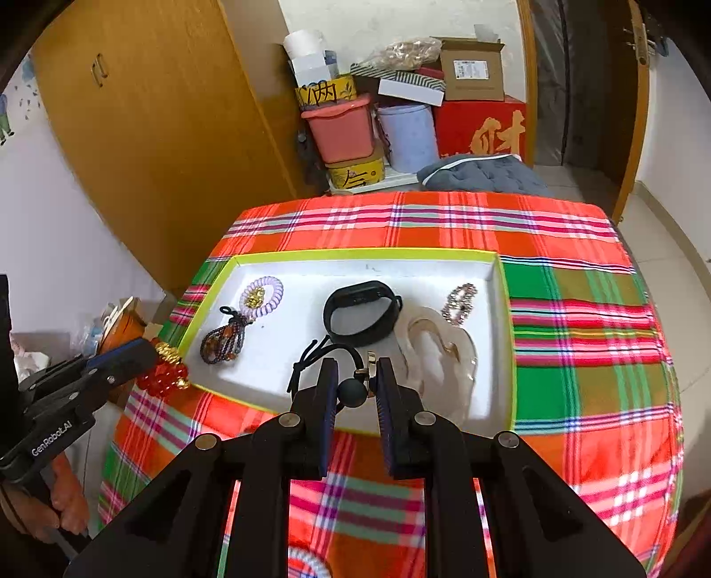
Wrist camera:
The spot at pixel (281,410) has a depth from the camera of 20.0 cm.
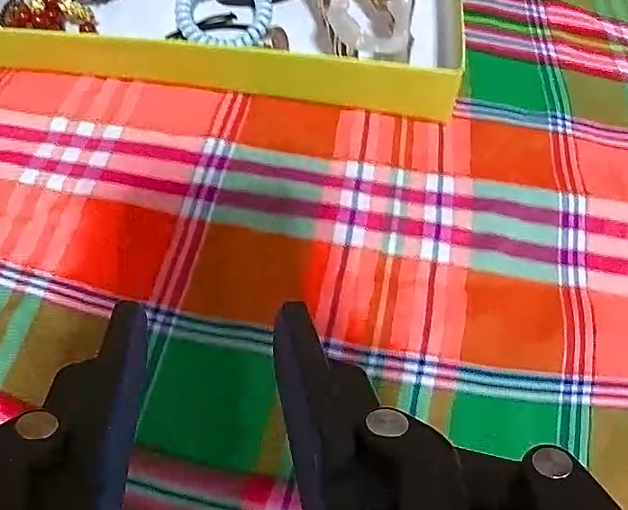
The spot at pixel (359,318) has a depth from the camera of 21.1 cm.
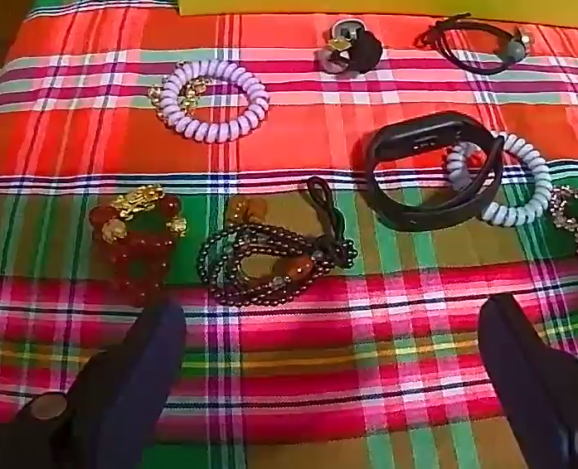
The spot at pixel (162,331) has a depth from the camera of 10.4 cm.
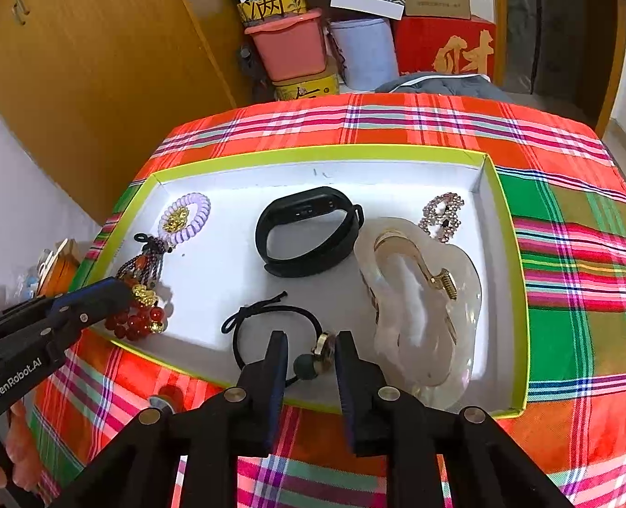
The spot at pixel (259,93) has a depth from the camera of 73.6 cm.
